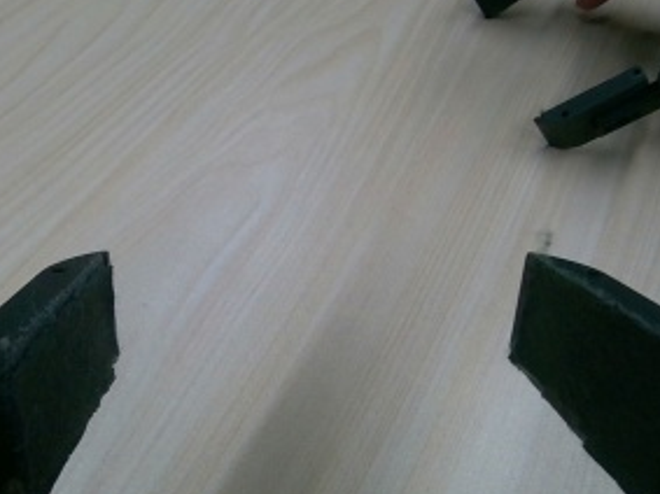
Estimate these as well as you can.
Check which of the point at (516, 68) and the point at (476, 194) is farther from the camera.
point at (516, 68)
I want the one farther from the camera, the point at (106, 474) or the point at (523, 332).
point at (106, 474)
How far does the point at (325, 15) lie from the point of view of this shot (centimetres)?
27.0
